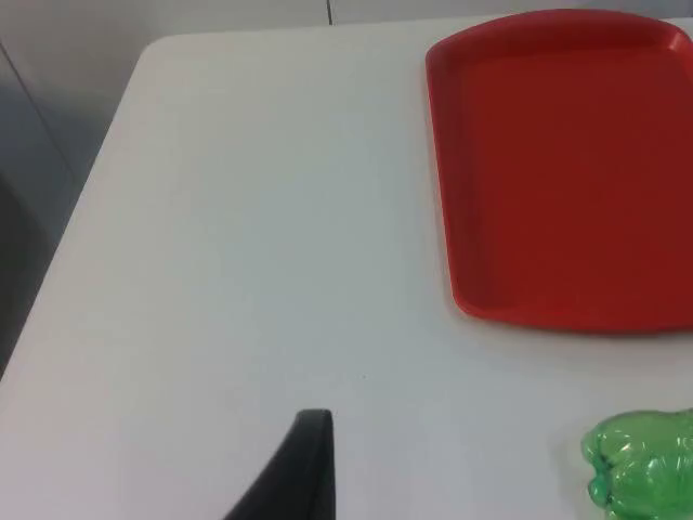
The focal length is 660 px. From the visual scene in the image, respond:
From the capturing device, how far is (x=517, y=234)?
0.519m

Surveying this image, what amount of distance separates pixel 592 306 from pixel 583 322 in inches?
1.04

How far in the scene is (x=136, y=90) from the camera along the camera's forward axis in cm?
69.3

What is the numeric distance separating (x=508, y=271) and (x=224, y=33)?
1.483 ft

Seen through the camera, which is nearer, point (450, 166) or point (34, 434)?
point (34, 434)

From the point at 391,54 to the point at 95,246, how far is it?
357 mm

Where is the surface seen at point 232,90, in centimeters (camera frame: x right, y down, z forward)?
(-12.0, -18.5, 67.9)

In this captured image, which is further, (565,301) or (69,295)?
(69,295)

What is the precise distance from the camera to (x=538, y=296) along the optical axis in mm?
479

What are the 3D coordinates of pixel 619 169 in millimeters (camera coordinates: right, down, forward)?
(223, -85, 556)

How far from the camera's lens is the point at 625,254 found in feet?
1.631

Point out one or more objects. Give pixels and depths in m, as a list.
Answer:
- tray [563, 163]: 0.566 m

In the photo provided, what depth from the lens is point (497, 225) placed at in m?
0.527

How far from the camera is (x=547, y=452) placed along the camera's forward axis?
40.8 cm

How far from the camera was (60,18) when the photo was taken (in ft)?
2.454

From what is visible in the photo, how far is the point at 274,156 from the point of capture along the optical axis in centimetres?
60.8

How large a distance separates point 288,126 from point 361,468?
1.147ft
